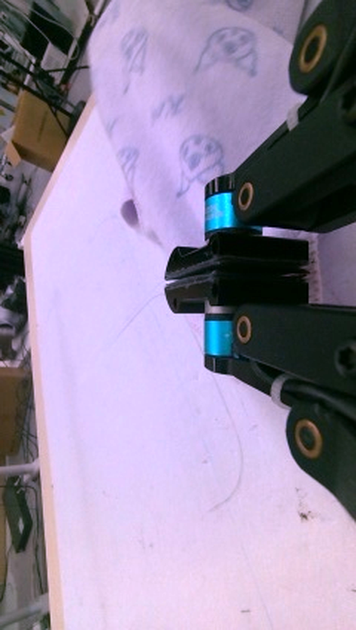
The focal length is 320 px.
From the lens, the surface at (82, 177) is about 40.8 centimetres away.
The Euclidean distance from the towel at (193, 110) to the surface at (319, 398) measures 14.3 centimetres.
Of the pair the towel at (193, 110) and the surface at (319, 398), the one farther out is the towel at (193, 110).
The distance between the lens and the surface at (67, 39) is 264.8 centimetres.
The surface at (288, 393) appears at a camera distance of 6.4 centimetres.
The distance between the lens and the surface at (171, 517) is 19.3 centimetres.
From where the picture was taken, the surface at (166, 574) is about 18.8 centimetres away.
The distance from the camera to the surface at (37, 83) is 238.8 centimetres.
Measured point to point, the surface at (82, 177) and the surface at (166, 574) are 41.0 centimetres apart.
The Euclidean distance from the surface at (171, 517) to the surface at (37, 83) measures 305.2 centimetres.
